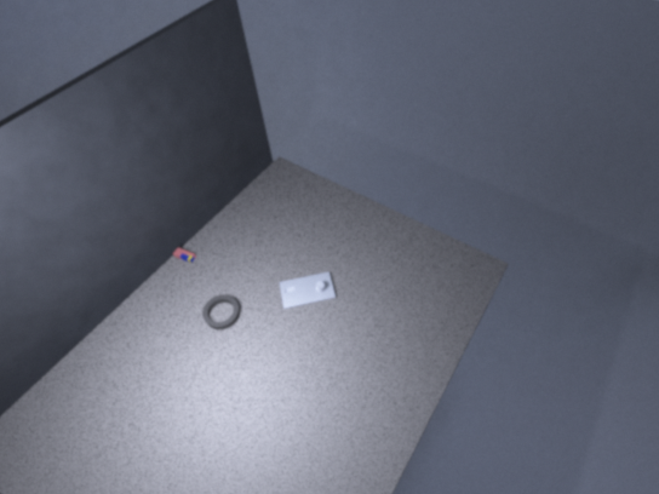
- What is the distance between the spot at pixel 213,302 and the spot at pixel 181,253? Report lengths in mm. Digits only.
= 230
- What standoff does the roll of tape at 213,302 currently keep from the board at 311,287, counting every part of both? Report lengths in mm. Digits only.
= 130
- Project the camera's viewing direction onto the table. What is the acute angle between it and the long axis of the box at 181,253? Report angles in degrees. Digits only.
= 61
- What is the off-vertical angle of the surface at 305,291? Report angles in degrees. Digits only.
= 90
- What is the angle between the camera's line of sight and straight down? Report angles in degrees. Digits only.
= 36
